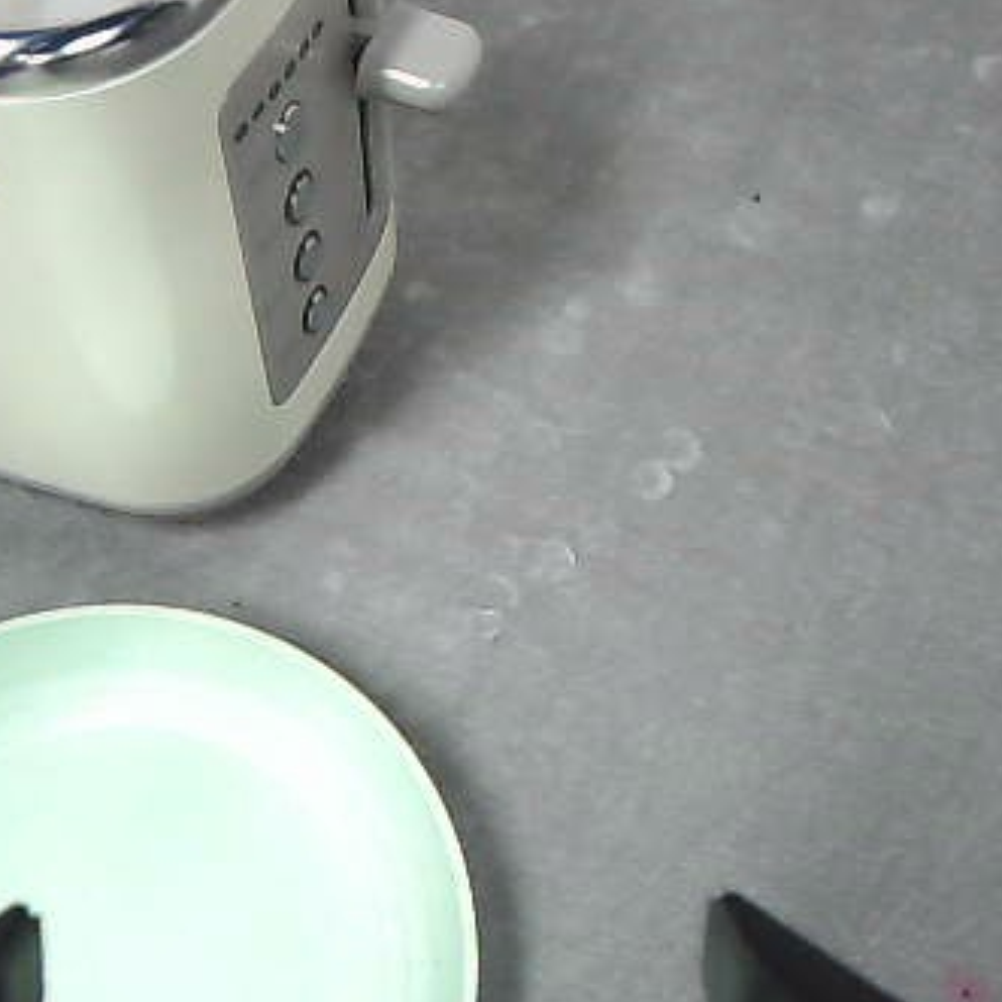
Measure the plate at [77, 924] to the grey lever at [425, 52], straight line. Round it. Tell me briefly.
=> About 24 cm.
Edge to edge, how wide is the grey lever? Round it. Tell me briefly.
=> Roughly 3 cm.
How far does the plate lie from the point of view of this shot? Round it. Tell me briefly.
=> About 37 cm.
